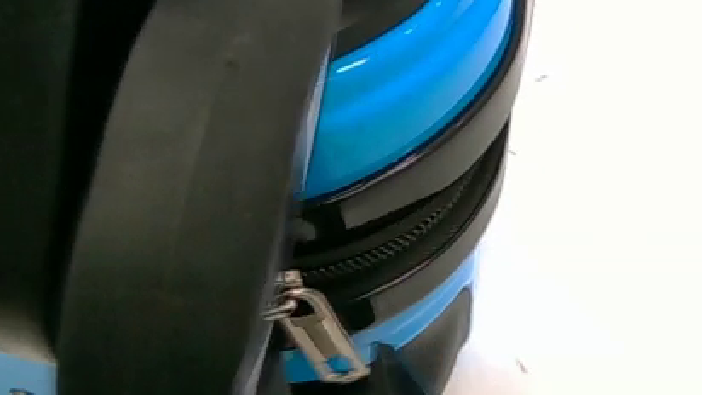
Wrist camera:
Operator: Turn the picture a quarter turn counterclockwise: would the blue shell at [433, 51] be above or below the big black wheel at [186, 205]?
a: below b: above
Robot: b
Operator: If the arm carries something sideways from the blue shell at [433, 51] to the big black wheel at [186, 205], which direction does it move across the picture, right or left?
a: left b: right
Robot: a
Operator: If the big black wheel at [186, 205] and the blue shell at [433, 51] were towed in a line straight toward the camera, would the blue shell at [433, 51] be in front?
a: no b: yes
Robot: a
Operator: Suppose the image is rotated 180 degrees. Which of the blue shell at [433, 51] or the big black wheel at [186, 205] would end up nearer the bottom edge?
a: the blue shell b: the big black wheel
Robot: a
